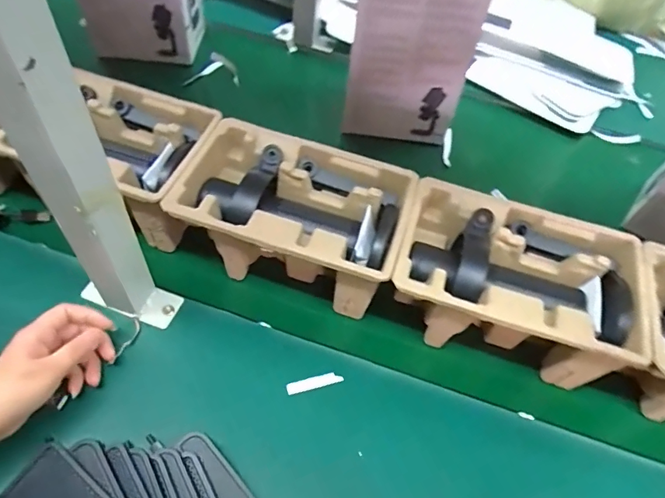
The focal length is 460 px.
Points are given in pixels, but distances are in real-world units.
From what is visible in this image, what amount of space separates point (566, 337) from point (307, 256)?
23.4cm

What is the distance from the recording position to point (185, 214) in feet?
1.41

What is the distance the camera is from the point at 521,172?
795 mm

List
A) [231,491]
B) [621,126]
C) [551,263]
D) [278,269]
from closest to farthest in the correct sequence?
1. [231,491]
2. [551,263]
3. [278,269]
4. [621,126]

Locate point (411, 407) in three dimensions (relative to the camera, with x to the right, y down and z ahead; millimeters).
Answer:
(74, 151, 434)

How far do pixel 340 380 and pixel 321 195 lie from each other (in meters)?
0.20

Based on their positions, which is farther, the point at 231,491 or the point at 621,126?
the point at 621,126

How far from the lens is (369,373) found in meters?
0.45

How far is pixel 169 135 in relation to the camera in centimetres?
49.8

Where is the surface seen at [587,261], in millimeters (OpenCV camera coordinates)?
(246, 13, 451)

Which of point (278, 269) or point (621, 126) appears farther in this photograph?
point (621, 126)

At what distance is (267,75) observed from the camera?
77.0cm

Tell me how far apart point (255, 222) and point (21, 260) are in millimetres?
280

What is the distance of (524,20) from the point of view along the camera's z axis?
0.80 meters

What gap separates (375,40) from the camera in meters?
0.55

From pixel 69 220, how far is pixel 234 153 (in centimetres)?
20.9

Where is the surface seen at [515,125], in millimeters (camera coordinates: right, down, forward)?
(294, -199, 754)

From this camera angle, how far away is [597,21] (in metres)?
0.87

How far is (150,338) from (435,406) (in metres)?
0.29

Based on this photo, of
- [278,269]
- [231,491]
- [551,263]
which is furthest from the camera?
[278,269]

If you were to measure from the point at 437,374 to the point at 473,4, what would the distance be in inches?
16.26

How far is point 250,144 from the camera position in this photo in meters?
0.50

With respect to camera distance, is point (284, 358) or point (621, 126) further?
point (621, 126)
